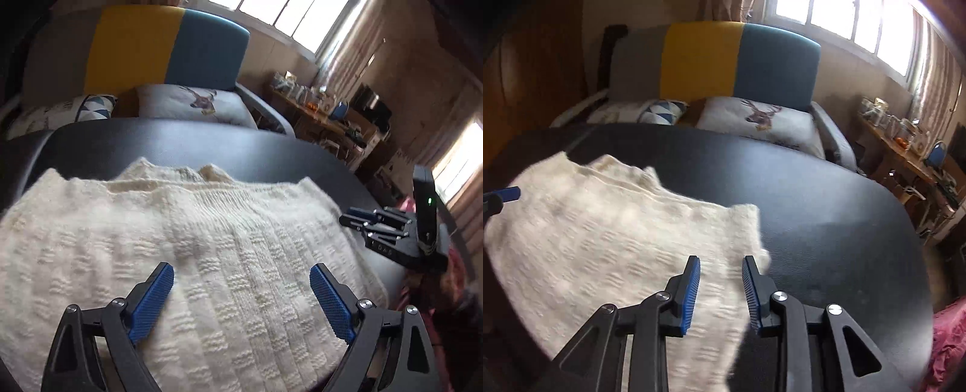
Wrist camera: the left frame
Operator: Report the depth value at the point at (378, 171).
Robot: 199.5 cm
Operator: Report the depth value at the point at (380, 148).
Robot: 195.1 cm
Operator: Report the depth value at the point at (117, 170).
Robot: 19.8 cm
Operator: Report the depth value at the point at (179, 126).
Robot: 32.0 cm
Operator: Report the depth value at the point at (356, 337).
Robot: 4.6 cm
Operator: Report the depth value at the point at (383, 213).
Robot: 21.1 cm
